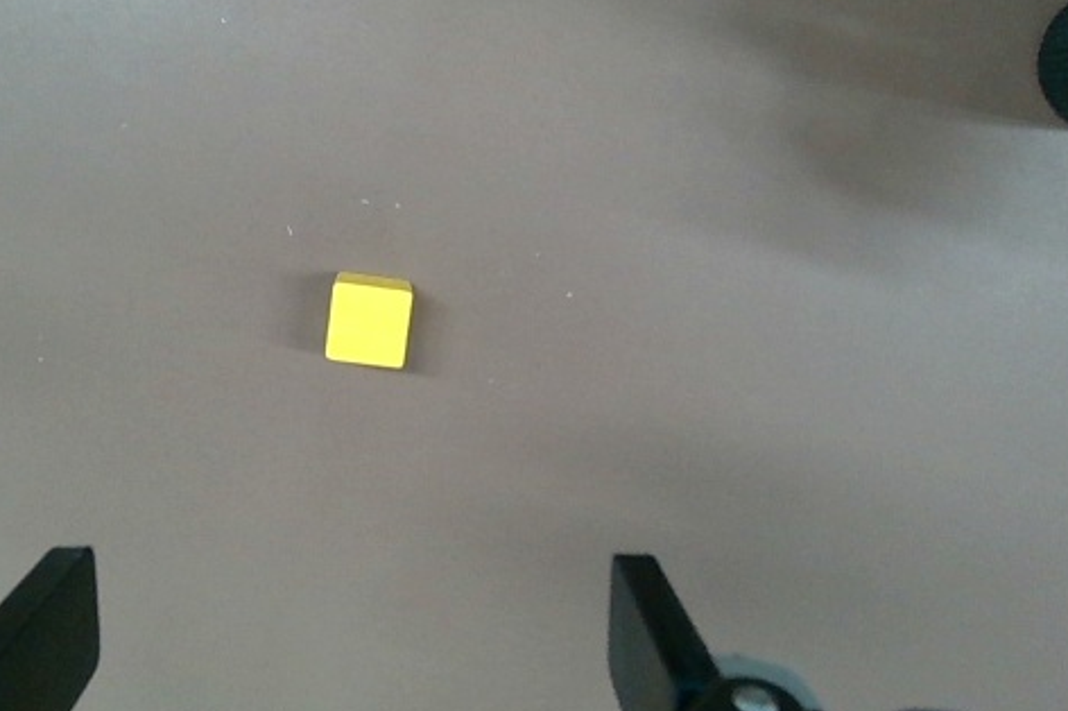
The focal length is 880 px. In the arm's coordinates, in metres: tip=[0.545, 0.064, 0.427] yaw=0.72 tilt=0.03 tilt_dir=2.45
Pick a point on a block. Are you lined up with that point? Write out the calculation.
Block: at (372, 309)
Going straight down, the gripper lands at: (399, 297)
Error right in the image: about -0.017 m
Error up in the image: about -0.008 m
Image right, in the arm's axes = (cos(yaw), sin(yaw)) = (cos(0.72), sin(0.72)) = (0.752, 0.659)
Image up, in the arm's axes = (-sin(yaw), cos(yaw)) = (-0.659, 0.752)
Move = error right * image right + error up * image up = -0.017 * (0.752, 0.659) + (-0.008) * (-0.659, 0.752) = (-0.008, -0.017) m
Target = tip + move = (0.545, 0.064) + (-0.008, -0.017) = (0.537, 0.047) m
Distance to move = sqrt((-0.008)^2 + (-0.017)^2) = 0.019 m
Lined up (within 0.02 m)? 0.019 < 0.02, so yes
